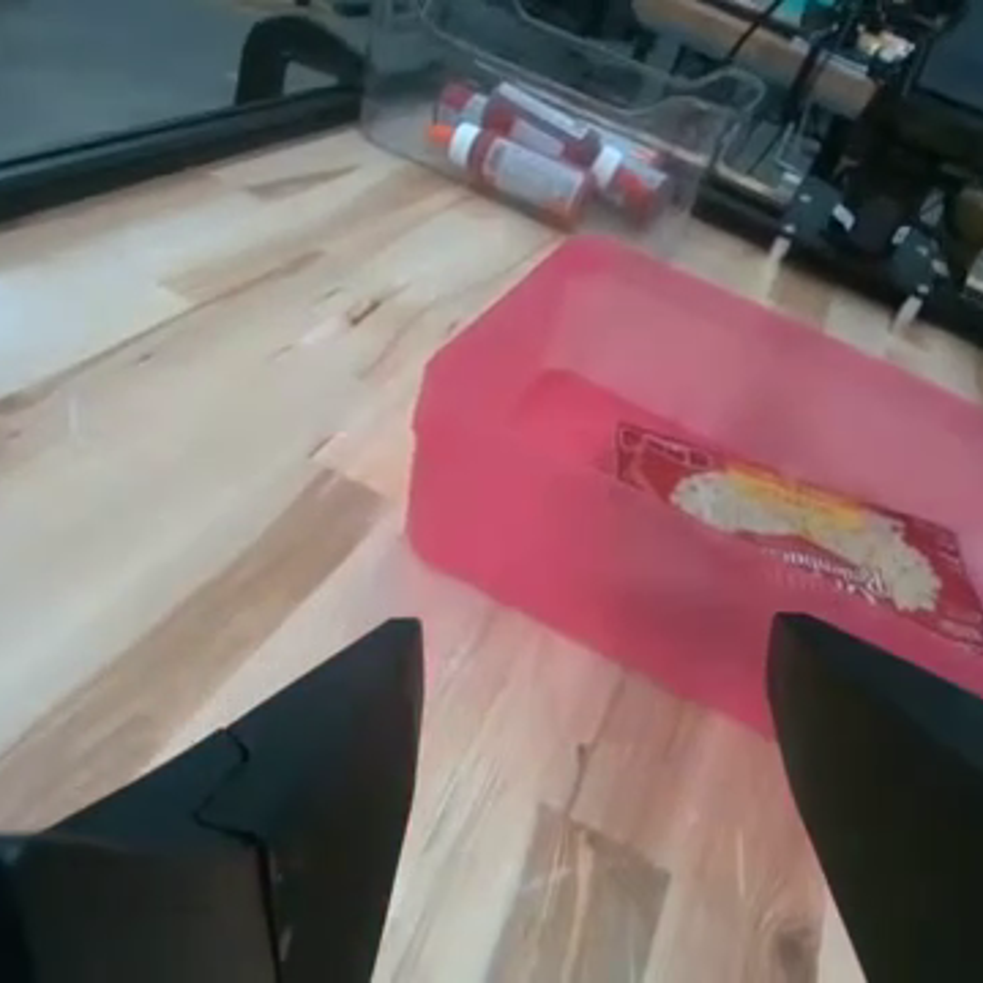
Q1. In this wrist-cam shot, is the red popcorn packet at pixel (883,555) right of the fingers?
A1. yes

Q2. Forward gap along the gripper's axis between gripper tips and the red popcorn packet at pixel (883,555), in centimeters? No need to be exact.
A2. 24cm

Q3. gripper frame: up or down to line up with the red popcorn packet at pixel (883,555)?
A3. down

